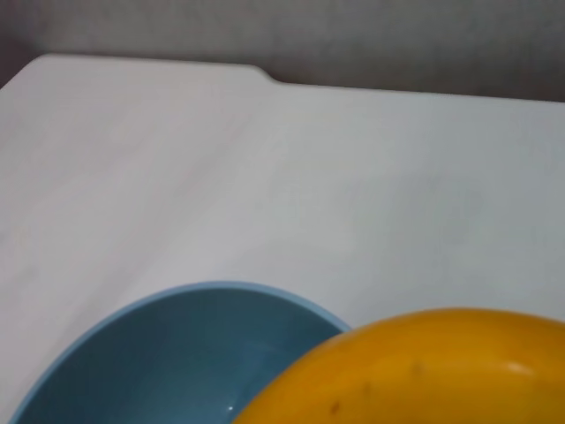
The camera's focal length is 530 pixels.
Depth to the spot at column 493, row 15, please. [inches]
16.3 in
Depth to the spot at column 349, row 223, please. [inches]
15.8 in
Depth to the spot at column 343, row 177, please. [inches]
17.2 in
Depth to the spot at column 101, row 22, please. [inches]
26.0 in
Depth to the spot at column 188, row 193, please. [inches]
19.2 in
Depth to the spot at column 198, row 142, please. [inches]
21.0 in
